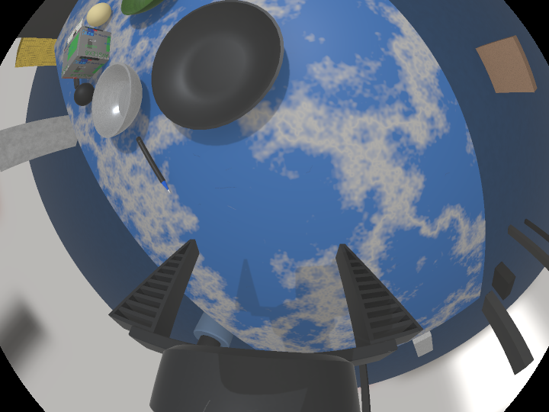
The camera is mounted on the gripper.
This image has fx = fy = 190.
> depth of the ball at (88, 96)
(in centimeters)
approximately 17.2 cm
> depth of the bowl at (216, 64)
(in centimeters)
approximately 16.1 cm
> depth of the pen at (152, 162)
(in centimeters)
approximately 21.5 cm
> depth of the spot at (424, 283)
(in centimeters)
approximately 22.7 cm
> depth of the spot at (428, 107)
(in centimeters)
approximately 14.4 cm
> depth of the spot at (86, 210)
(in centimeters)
approximately 149.3 cm
